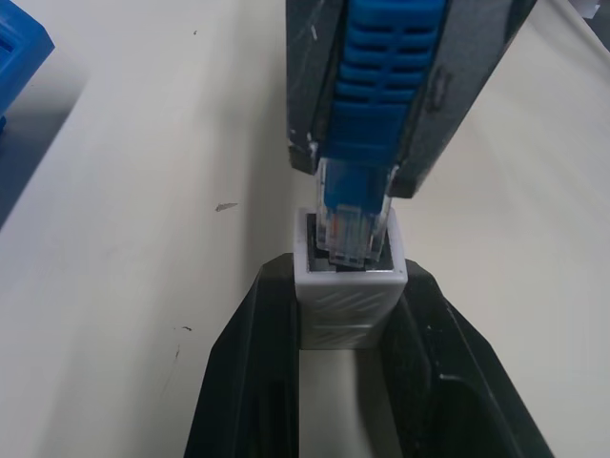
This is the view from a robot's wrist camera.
From the camera, how far is pixel column 340, row 301?
7.1 centimeters.

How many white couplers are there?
There is one white coupler.

As seen in the photo, which lies farther from the camera: pixel column 108, row 308 or the tiny white boxy plastic coupler near column 350, row 287?
Pixel column 108, row 308.

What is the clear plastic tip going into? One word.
Coupler

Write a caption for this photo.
A blue cable's clear plug meets a small white coupler held between two black gripper fingers.

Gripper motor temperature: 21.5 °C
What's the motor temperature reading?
21.5 °C

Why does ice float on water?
Ice floats because it is less dense than liquid water.

Which is the closer of the two, pixel column 365, row 266 or pixel column 178, row 256?
Pixel column 365, row 266.

